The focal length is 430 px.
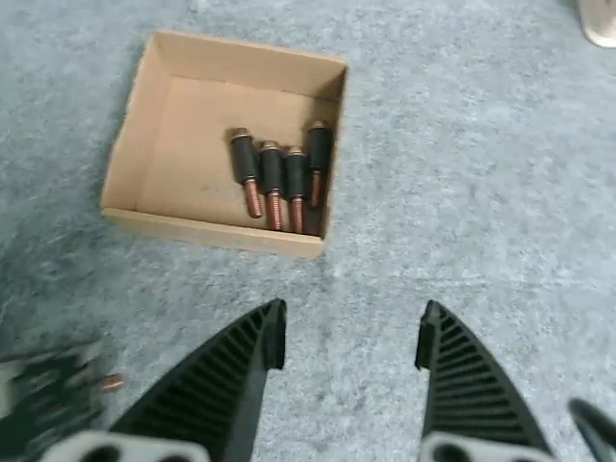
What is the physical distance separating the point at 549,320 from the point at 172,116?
34.9 cm

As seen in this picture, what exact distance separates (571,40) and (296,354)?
39.6 centimetres

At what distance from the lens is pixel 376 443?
30.9 cm

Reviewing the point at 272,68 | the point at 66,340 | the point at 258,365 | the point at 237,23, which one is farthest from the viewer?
the point at 237,23

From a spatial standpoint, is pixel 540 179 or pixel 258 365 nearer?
pixel 258 365

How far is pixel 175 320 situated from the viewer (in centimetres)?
32.3

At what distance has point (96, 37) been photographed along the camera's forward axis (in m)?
0.390

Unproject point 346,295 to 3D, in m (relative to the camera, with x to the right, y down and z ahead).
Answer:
(0.021, 0.050, 0.337)

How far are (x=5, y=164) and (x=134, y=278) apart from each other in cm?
14.6

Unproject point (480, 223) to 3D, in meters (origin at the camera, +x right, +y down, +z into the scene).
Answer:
(0.135, -0.006, 0.362)

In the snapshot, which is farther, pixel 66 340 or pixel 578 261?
pixel 578 261

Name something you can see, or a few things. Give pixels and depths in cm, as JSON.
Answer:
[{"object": "box", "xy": [153, 115], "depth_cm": 35.7}]

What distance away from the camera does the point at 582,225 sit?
368 millimetres

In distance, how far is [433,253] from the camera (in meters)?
0.352

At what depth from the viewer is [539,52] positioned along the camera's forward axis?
0.418 meters

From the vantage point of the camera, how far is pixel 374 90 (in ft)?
1.293

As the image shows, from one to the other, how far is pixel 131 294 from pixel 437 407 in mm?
289

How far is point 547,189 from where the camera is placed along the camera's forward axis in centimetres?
37.6
